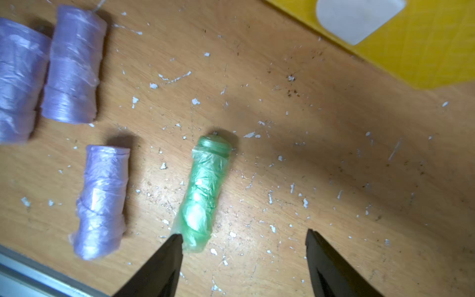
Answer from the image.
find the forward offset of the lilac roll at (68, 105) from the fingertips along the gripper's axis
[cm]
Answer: Roughly 9.3 centimeters.
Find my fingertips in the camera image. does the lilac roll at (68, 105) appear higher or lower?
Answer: In the camera image, the lilac roll at (68, 105) appears higher than the fingertips.
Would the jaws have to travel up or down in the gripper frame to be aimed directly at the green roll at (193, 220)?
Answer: Move down.
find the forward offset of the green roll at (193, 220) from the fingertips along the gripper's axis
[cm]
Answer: Roughly 5.5 centimeters.
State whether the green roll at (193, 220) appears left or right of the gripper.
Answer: Hmm, left.
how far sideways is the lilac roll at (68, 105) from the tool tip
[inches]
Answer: Something like 6.5 inches left.
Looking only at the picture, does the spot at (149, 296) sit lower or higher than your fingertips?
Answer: In the picture, the spot at (149, 296) appears lower than the fingertips.
